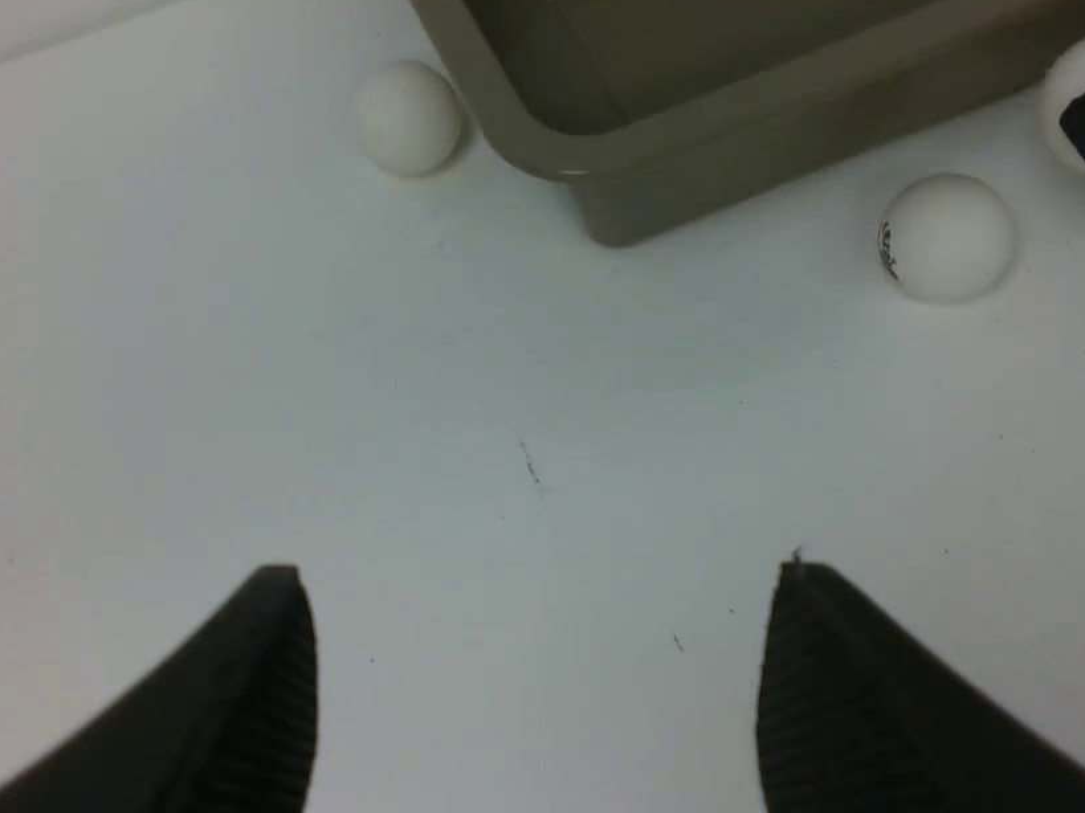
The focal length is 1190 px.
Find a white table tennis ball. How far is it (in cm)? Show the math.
Pixel: (949, 228)
Endpoints: (878, 239), (1016, 239)
Span in the image = 1016 − 878 = 138 px
Real span ≈ 4.2 cm
Depth = focal length × real span ÷ span in the image = 1190 × 4.2 ÷ 138 = 36.2 cm
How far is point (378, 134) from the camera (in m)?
0.43
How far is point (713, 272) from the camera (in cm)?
41.5
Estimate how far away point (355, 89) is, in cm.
47.7
